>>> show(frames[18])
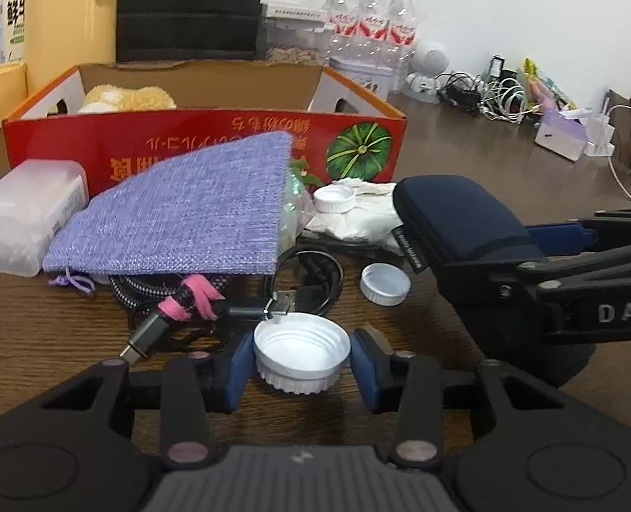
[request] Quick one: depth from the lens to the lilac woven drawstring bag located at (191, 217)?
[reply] 19.5 cm.
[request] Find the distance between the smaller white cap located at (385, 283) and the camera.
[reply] 23.4 cm.
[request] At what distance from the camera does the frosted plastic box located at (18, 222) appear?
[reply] 18.3 cm.
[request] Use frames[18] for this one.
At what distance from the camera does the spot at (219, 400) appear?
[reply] 10.2 cm.
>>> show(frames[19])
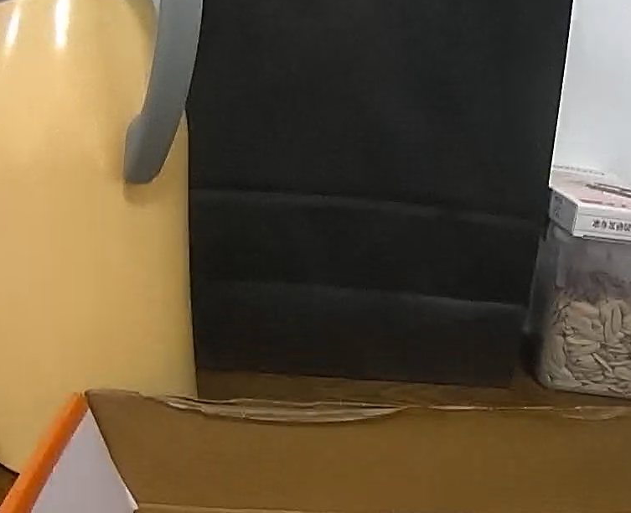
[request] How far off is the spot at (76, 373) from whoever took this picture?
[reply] 30.1 cm.
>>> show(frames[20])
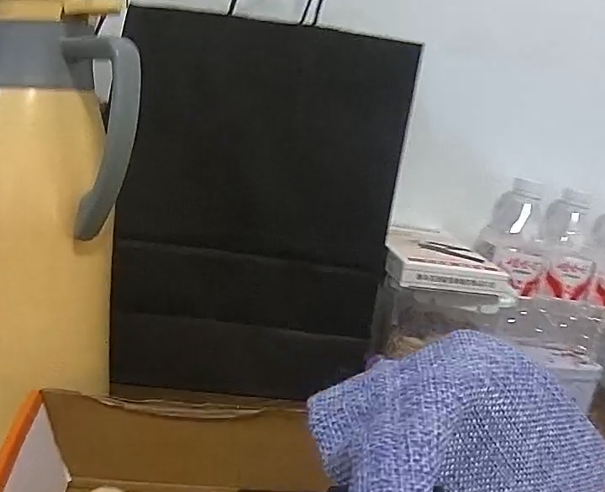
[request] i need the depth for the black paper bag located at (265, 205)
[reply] 53.7 cm.
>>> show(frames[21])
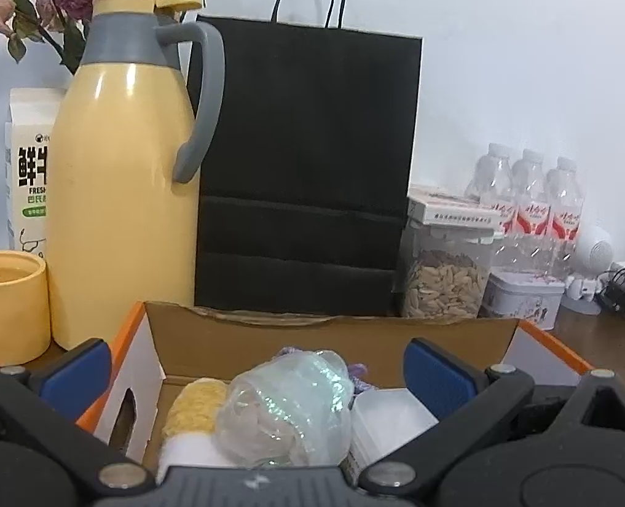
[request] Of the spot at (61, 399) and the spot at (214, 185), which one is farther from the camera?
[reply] The spot at (214, 185).
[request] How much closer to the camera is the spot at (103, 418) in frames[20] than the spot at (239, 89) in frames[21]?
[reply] 9.7 cm.
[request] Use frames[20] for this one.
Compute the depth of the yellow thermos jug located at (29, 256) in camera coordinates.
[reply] 37.8 cm.
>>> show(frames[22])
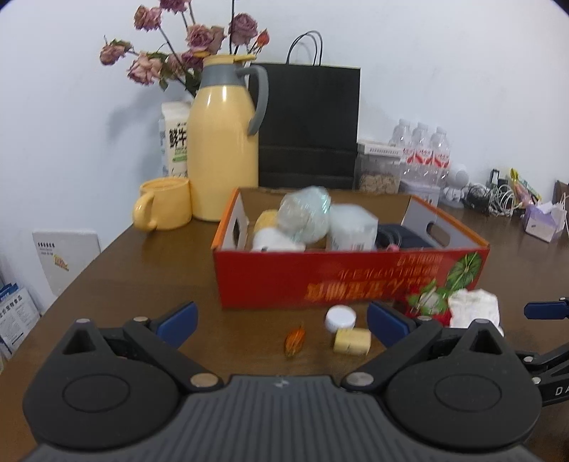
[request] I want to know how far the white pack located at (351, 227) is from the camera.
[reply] 28.1 cm.
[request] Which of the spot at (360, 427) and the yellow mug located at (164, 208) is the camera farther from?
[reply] The yellow mug located at (164, 208).
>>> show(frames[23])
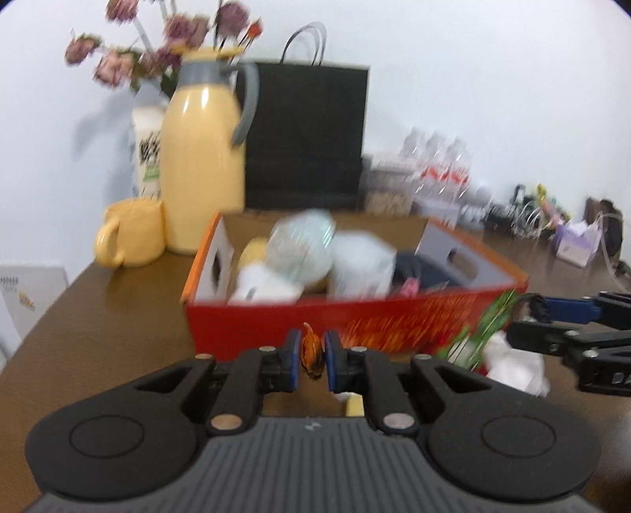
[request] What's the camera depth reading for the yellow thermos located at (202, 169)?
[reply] 38.5 cm.
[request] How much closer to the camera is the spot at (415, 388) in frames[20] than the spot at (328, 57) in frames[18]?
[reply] 47.9 cm.
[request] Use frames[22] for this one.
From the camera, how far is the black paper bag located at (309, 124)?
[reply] 56.5 cm.
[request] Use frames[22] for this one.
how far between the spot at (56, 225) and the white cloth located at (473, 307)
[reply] 123.3 cm.
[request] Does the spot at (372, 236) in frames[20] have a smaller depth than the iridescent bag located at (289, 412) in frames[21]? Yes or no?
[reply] No.
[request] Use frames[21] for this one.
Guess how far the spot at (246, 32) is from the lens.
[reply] 45.8 cm.
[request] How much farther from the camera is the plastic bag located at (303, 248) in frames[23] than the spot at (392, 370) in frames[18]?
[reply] 14.1 cm.
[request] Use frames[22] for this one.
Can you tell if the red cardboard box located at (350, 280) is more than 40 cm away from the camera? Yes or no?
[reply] No.
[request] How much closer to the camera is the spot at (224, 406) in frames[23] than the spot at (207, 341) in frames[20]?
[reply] 48.7 cm.
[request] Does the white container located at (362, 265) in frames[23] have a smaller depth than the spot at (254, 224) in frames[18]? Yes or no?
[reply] No.
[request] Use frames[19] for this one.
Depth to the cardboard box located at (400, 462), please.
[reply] 28.0 cm.
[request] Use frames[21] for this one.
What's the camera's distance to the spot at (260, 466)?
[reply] 19.4 cm.
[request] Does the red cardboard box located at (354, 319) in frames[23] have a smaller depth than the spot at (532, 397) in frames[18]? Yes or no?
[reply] No.
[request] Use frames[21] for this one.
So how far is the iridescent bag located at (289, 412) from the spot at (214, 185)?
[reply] 34.9 cm.
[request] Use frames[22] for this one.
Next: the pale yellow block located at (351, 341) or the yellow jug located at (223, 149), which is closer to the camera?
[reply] The pale yellow block.
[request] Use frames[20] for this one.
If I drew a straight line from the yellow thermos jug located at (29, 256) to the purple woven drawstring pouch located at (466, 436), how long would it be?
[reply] 31.8 cm.
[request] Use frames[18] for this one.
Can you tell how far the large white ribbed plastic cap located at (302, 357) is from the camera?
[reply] 14.5 cm.
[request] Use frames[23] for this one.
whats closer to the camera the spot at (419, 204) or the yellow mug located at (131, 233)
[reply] The yellow mug located at (131, 233).
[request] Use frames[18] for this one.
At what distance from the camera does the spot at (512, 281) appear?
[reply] 13.7 cm.
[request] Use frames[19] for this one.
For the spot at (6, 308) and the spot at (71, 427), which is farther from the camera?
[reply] The spot at (6, 308).
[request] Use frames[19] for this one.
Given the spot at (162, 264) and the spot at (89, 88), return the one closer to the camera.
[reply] The spot at (89, 88).
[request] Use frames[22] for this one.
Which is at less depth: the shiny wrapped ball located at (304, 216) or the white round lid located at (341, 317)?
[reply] The white round lid.
